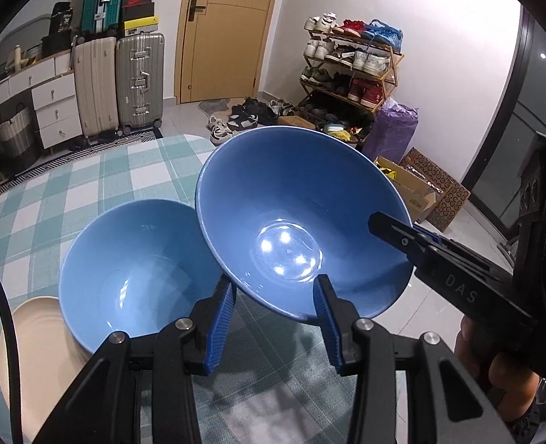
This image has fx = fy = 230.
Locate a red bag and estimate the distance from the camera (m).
No red bag in this image
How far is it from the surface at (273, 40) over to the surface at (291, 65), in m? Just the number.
0.62
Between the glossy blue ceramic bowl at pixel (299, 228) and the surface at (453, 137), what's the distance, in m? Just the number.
1.96
